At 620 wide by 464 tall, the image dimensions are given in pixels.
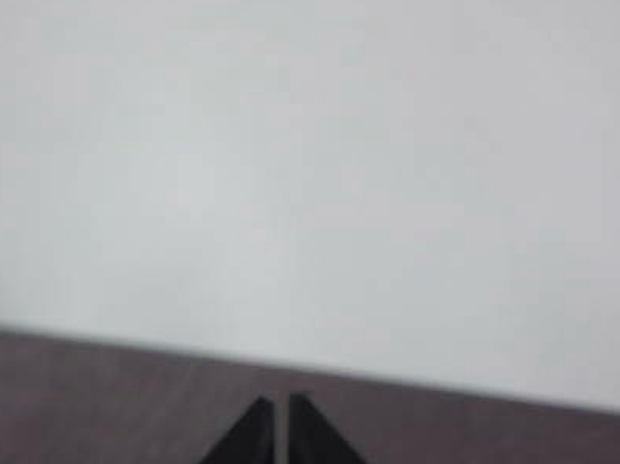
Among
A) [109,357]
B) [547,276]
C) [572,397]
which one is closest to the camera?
[547,276]

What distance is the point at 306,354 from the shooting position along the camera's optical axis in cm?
79.5

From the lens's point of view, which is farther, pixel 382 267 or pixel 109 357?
pixel 109 357

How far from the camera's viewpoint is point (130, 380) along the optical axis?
0.761 m

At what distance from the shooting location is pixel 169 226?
764mm

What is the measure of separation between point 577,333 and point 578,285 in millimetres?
55

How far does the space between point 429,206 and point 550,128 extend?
13.0 centimetres

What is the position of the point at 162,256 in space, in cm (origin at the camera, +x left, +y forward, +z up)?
(16.5, 78.1, -2.7)

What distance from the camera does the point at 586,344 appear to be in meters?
0.725

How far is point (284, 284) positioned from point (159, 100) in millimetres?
234

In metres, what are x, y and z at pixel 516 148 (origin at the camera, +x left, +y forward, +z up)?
(-0.189, 0.660, 0.077)

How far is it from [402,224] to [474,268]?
0.084 meters

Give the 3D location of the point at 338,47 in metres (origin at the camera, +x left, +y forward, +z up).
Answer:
(-0.026, 0.656, 0.171)

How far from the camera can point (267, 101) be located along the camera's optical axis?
688 mm

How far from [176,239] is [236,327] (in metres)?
0.124

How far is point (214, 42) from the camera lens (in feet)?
2.219

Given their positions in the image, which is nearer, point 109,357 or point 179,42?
point 179,42

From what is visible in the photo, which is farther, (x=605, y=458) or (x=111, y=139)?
(x=111, y=139)

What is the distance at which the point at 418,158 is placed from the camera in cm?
68.1

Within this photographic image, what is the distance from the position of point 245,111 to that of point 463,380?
1.219ft

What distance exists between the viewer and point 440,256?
2.349ft

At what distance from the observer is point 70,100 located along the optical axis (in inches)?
28.65

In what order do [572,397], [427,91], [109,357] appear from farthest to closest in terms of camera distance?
[109,357], [572,397], [427,91]
